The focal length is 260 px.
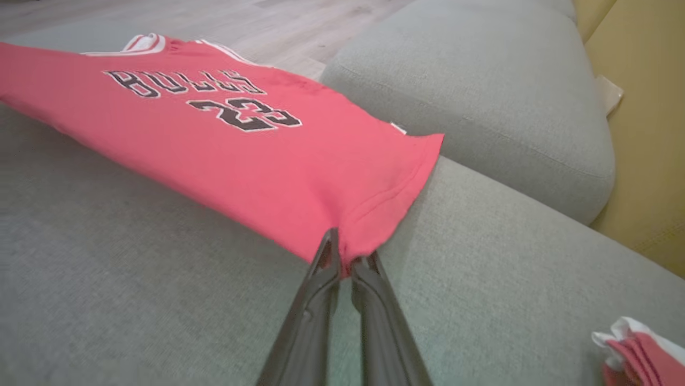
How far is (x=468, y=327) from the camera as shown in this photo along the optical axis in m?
0.174

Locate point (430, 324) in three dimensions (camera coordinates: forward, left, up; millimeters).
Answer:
(171, -57, -72)

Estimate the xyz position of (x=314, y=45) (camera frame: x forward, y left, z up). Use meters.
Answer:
(1.262, 0.136, 0.811)

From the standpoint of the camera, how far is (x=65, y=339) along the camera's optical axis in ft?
0.457

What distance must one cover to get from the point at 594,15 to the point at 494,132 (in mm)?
1184

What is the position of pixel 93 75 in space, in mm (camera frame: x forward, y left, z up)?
(229, 227, 126)

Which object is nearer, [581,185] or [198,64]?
[198,64]

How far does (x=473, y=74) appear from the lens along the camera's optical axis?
0.468 metres

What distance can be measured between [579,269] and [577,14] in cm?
162.8

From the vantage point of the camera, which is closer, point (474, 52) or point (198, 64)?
point (198, 64)

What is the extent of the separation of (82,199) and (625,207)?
69.2cm

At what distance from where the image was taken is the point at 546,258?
228mm

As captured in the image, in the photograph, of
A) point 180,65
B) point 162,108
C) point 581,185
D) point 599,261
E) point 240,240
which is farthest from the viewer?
point 581,185

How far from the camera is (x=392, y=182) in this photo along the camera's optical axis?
0.672 ft

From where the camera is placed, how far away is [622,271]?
0.799 ft

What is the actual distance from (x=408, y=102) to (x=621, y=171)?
405 millimetres

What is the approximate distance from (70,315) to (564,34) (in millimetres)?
1200

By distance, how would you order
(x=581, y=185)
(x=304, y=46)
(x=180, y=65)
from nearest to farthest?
1. (x=180, y=65)
2. (x=581, y=185)
3. (x=304, y=46)

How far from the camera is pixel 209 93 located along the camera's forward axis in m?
0.257

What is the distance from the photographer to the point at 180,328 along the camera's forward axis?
0.150m

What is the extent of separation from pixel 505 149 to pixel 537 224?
0.212m

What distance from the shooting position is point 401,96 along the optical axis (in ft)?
1.491

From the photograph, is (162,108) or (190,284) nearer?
(190,284)
